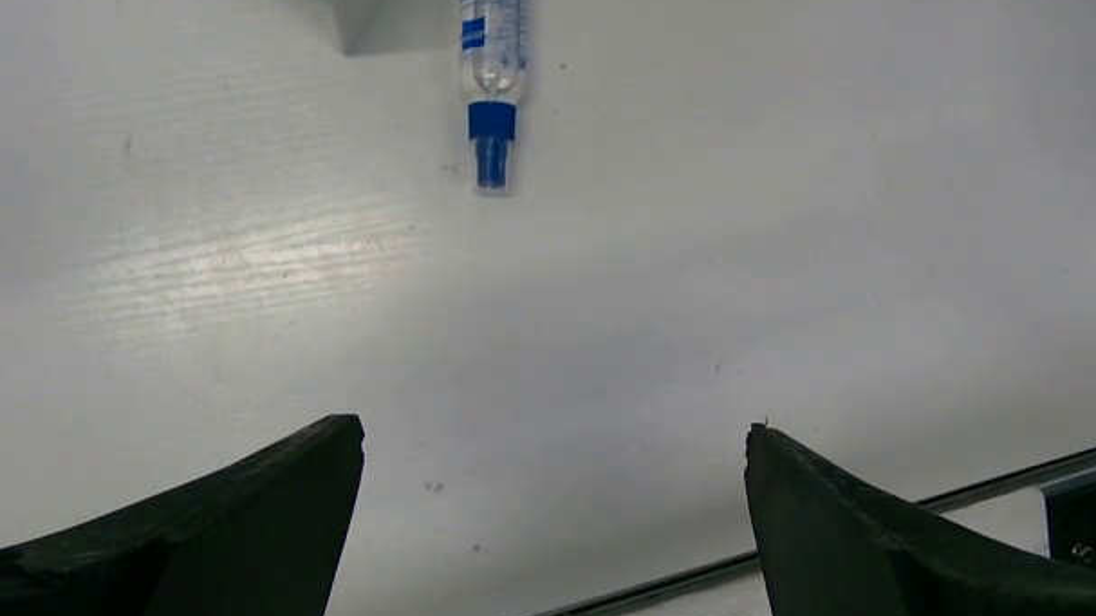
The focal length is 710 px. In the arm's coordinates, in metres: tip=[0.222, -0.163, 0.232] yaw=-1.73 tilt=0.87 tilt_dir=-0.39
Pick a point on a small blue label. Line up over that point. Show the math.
Small blue label: at (475, 26)
Spot straight below the gripper: (455, 369)
Gap right in the image: about 0.005 m
Gap up in the image: about 0.158 m
Image right, in the arm's axes = (cos(yaw), sin(yaw)) = (cos(-1.73), sin(-1.73)) = (-0.159, -0.987)
Image up, in the arm's axes = (-sin(yaw), cos(yaw)) = (0.987, -0.159)
Move = gap right * image right + gap up * image up = 0.005 * (-0.159, -0.987) + 0.158 * (0.987, -0.159) = (0.155, -0.030) m
Goal = tip + move = (0.222, -0.163) + (0.155, -0.030) = (0.377, -0.193) m
Length of the move = sqrt(0.155^2 + (-0.030)^2) = 0.158 m
Lined up already (within 0.02 m)? 0.158 >= 0.02, so no
